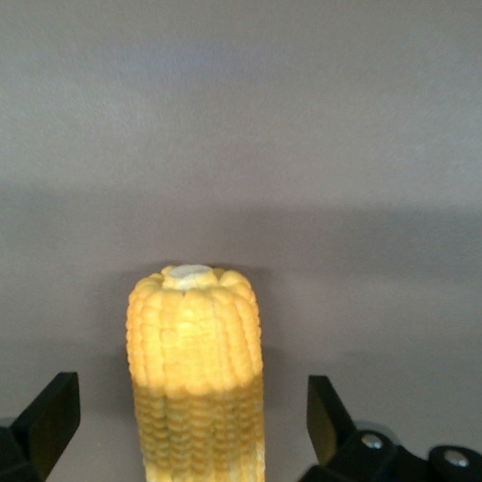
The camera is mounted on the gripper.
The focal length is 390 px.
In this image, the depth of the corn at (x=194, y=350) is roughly 13.0 cm.
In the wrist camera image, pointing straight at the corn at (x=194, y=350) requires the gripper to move up.
